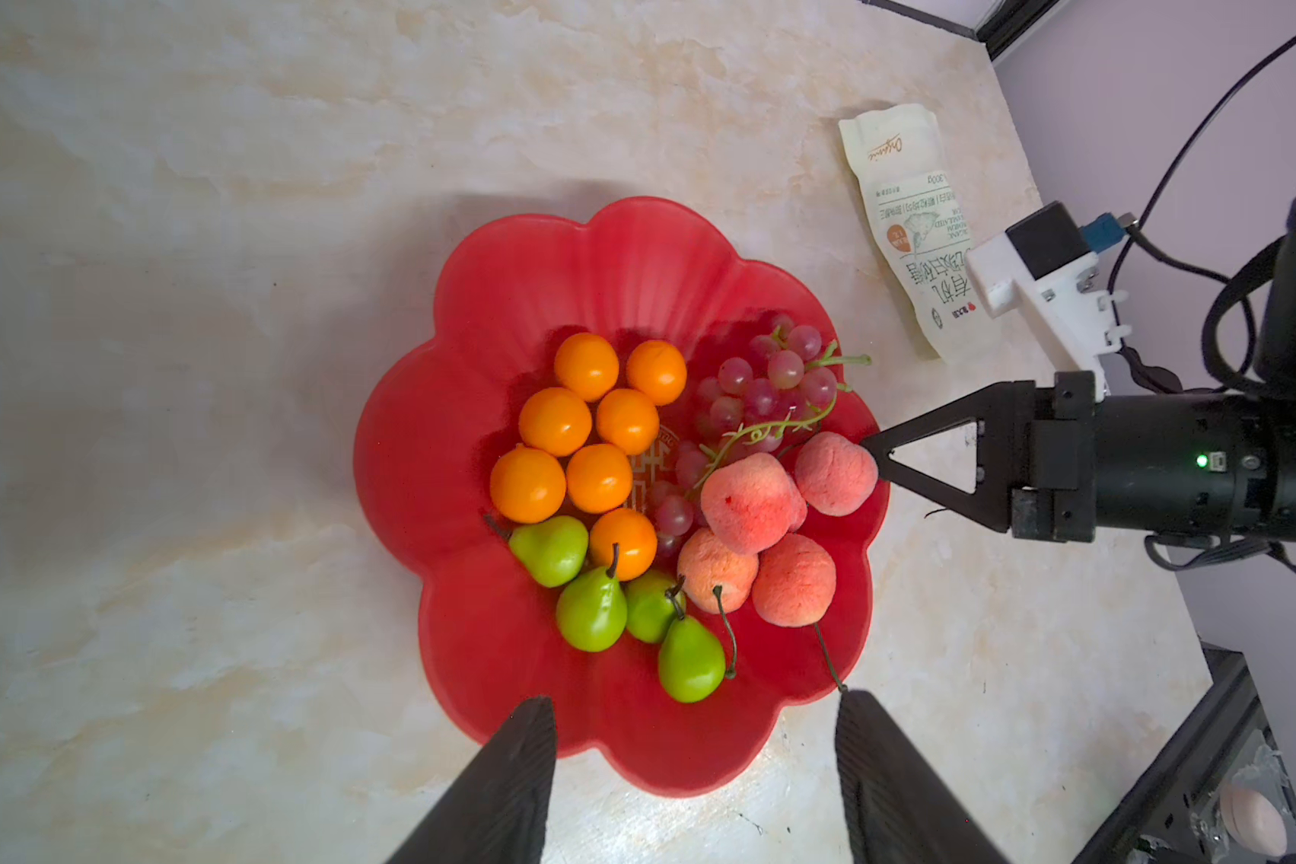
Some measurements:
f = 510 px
- Which is closer to where the photo was taken from, the fruit bowl at x=635, y=277 or the green pear at x=590, y=604?
- the green pear
- Not the length, the width: how wide is the orange ball at x=600, y=473 (cm)?
- ~3.0 cm
- What's the minimum gripper opening that fits around the orange fruit at x=529, y=483 (cm)?
- ~3.2 cm
